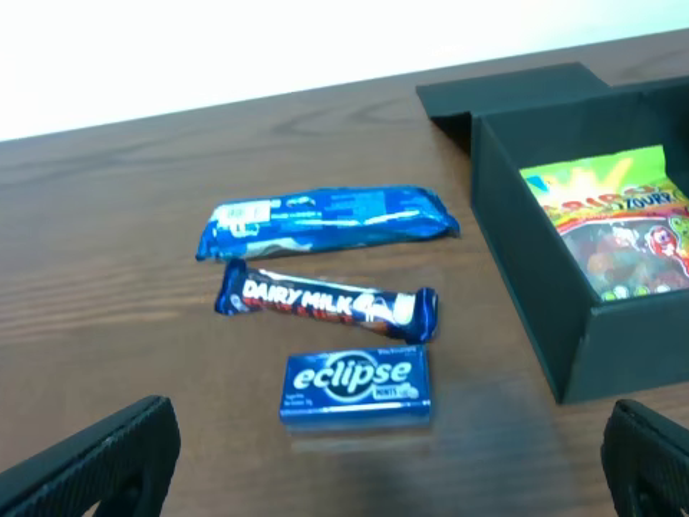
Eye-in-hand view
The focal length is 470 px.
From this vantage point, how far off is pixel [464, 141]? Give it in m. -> about 0.441 m
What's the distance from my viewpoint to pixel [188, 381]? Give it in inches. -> about 11.4 in
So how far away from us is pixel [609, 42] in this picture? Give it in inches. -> about 22.4 in
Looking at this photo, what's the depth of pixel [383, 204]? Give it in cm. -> about 32.4 cm
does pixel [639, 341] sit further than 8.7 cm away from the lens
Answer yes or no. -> yes
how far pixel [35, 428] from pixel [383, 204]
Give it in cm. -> about 25.0 cm
